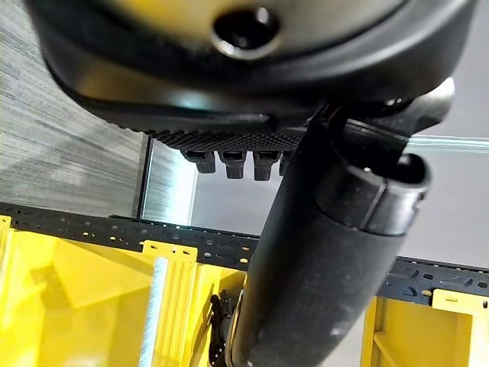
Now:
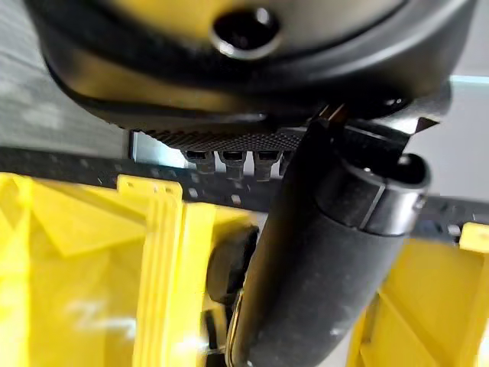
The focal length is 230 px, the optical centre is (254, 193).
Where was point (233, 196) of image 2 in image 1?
[241, 260]
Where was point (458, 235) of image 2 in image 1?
[430, 298]
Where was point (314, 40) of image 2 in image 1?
on the gripper
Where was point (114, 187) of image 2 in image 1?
[141, 250]
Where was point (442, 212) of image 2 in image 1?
[415, 278]
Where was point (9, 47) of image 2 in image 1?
[45, 117]
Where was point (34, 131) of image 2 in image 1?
[58, 188]
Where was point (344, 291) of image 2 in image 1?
on the gripper
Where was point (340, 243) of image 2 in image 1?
on the gripper
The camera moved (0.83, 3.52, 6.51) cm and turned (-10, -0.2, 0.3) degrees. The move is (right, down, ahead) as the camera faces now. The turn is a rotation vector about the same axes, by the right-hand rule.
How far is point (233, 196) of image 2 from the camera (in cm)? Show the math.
Same point in image 1: (241, 260)
Lens distortion: small
Without the rotation = (241, 260) rotated by (10, 0.2, -0.3) degrees = (242, 218)
Disparity in y = 218 - 196 = 22 px
Pixels from centre = 218 - 193 = 25 px
Depth = (focal length · move down - pixels from centre · move ahead) / disparity = (230 · 3.52 - 25 · 6.51) / 22 = (809.6 - 162.75) / 22 = 646.85 / 22 = 29.4 cm
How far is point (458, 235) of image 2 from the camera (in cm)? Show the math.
Same point in image 1: (430, 298)
Lens distortion: small
Without the rotation = (430, 298) rotated by (10, 0.2, -0.3) degrees = (421, 252)
Disparity in x = 421 - 458 = -37 px
Pixels from centre = 421 - 254 = 167 px
Depth = (focal length · move right - pixels from centre · move ahead) / disparity = (230 · 0.83 - 167 · 6.51) / (-37) = (190.9 - 1087.17) / (-37) = -896.27 / (-37) = 24.2 cm
